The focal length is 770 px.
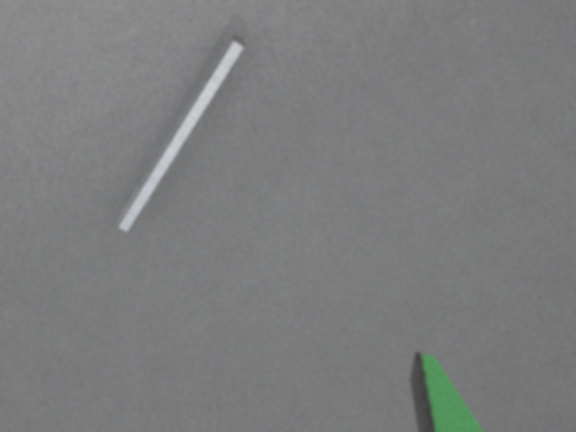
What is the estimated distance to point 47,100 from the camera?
22.2cm

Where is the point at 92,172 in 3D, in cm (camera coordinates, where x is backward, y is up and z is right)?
(-23.7, 1.4, -6.1)

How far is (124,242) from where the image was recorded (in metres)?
0.252

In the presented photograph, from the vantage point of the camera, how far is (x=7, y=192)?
243 mm

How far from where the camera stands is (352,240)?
24.8cm

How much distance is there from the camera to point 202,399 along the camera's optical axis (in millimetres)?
297

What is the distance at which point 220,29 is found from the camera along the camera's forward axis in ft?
0.681

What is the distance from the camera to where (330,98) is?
218 mm

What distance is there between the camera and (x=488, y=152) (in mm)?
226

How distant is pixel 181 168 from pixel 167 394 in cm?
10.5

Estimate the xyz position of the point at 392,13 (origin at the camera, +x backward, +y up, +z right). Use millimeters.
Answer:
(-203, 53, 27)

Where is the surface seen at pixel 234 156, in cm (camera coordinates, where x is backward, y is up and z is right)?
(-23.1, 1.8, -1.6)

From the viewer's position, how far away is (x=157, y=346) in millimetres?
281
